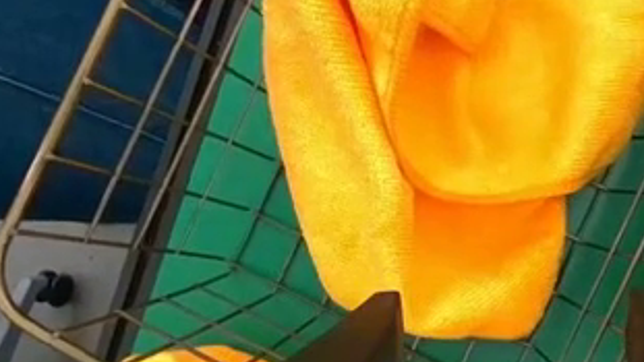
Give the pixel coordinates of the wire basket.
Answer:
(152, 116)

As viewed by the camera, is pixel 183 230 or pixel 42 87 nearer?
pixel 183 230

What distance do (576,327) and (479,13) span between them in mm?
153

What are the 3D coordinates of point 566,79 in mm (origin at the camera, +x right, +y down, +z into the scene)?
(109, -46, 291)

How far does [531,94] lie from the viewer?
29.9cm

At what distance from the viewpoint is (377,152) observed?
259 millimetres

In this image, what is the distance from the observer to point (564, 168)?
281mm

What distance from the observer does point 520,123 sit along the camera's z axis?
29.7cm

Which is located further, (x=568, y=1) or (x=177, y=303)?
(x=177, y=303)

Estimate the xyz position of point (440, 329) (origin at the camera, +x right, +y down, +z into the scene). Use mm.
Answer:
(51, 64, 285)

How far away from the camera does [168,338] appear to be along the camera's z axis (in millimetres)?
363

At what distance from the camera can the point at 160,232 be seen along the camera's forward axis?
0.373 m

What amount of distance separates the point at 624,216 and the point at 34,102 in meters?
0.406

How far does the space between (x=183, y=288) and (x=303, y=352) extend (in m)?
0.291

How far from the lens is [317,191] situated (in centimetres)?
28.4

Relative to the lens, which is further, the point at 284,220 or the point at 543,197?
the point at 284,220

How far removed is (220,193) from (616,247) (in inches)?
7.93

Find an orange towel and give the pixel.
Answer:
(431,116)

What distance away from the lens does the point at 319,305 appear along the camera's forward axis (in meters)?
0.342
